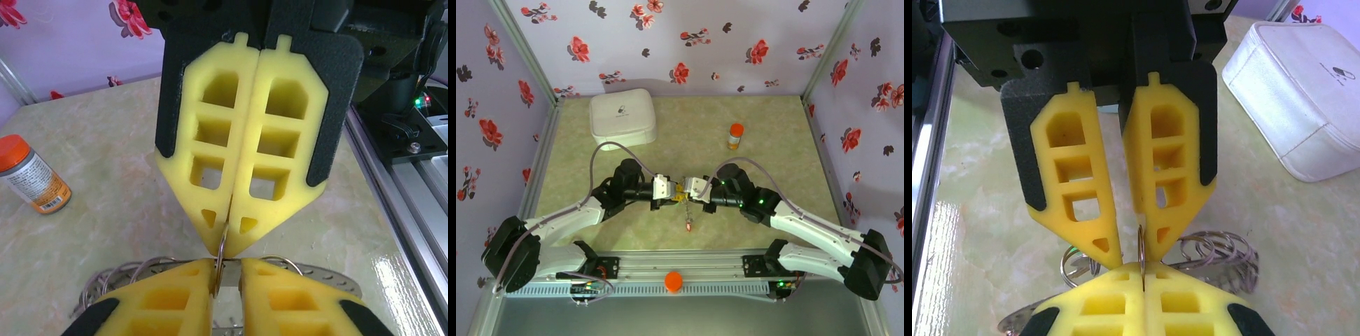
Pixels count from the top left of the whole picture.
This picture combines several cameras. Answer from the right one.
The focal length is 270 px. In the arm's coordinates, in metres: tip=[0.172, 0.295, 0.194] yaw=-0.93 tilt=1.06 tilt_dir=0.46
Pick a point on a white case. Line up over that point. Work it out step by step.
White case: pixel (1304, 91)
Where the gripper would land: (1081, 322)
Gap right in the picture ~ 0.262 m
Gap up in the picture ~ 0.273 m
Picture right, in the arm's axes = (cos(yaw), sin(yaw)) = (cos(-0.93), sin(-0.93)) = (0.598, -0.802)
Picture up, in the arm's axes = (-sin(yaw), cos(yaw)) = (0.802, 0.598)
Move = gap right * picture right + gap up * picture up = 0.262 * (0.598, -0.802) + 0.273 * (0.802, 0.598) = (0.376, -0.047) m
New position = tip + move = (0.172, 0.295) + (0.376, -0.047) = (0.548, 0.248) m
Distance to move = sqrt(0.376**2 + (-0.047)**2) = 0.379 m
Lined up before the move (within 0.02 m)? 0.379 >= 0.02, so no
